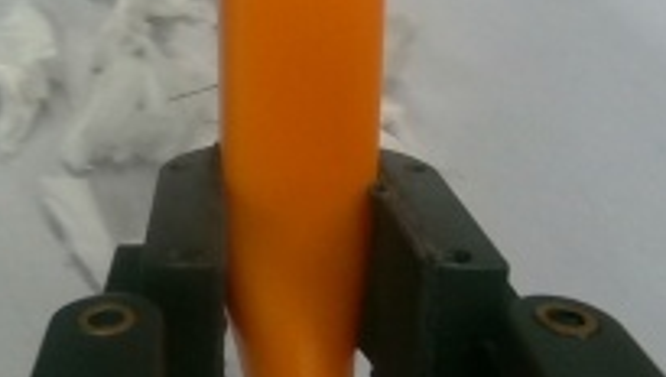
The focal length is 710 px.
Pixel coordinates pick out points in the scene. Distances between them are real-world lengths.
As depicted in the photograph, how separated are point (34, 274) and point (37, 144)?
4.7cm

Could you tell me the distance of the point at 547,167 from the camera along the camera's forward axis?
0.230 m

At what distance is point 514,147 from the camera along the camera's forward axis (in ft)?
0.762

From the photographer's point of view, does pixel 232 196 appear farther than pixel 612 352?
Yes

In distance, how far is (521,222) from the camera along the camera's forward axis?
0.726 ft

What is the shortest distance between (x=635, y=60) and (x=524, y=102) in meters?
0.041

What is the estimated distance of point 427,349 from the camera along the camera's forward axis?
3.13 inches

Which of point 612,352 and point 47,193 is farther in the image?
point 47,193

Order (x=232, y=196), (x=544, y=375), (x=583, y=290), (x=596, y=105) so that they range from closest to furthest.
(x=544, y=375) < (x=232, y=196) < (x=583, y=290) < (x=596, y=105)

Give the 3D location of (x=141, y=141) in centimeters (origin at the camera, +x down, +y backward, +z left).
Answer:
(-1.6, -22.7, 6.4)

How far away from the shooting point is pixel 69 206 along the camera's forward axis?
0.218 m

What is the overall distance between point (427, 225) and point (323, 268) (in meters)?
0.016

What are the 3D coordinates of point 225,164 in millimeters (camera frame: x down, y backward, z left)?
(-3, -95, 15)

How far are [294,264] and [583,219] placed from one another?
151 millimetres

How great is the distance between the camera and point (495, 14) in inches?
10.00

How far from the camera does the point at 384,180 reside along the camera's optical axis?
0.099m

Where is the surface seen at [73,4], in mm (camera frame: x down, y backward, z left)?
(-69, -252, 98)

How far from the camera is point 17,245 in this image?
0.211 metres

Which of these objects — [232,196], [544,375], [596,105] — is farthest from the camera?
[596,105]

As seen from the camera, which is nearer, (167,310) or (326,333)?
(167,310)

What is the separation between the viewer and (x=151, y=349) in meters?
0.066

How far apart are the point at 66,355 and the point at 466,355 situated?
0.042 metres
